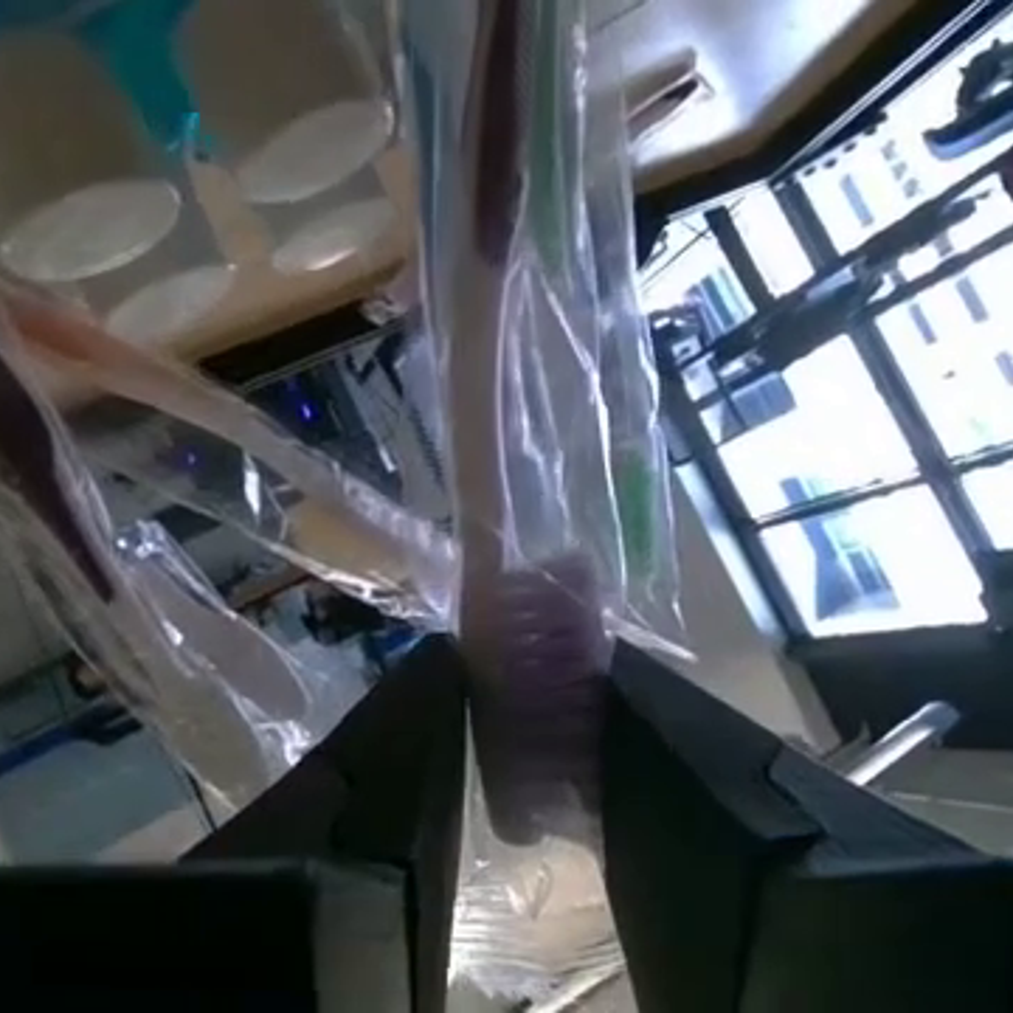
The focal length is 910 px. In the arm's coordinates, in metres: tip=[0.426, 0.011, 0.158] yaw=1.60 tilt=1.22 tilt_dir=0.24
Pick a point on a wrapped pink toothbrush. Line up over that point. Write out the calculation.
Wrapped pink toothbrush: at (527, 609)
Spot straight below the gripper: (265, 184)
Error right in the image ≈ 0.001 m
Error up in the image ≈ 0.017 m (as if seen from straight overhead; perspective puts the point's pixel below the landing spot)
Image right, in the arm's axes = (cos(yaw), sin(yaw)) = (cos(1.60), sin(1.60)) = (-0.029, 1.000)
Image up, in the arm's axes = (-sin(yaw), cos(yaw)) = (-1.000, -0.029)
Move = error right * image right + error up * image up = 0.001 * (-0.029, 1.000) + 0.017 * (-1.000, -0.029) = (-0.017, 0.001) m
Goal = tip + move = (0.426, 0.011) + (-0.017, 0.001) = (0.409, 0.012) m
Length of the move = sqrt((-0.017)^2 + 0.001^2) = 0.017 m
Already lined up (within 0.02 m)? 0.017 < 0.02, so yes
